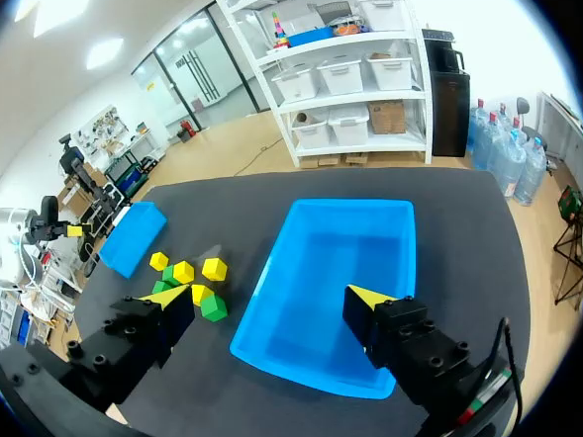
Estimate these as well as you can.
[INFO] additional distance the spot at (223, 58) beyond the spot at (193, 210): 1.94 meters.
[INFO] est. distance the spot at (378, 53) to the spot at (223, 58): 2.65 meters.
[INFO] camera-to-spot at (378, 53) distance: 0.98 meters.
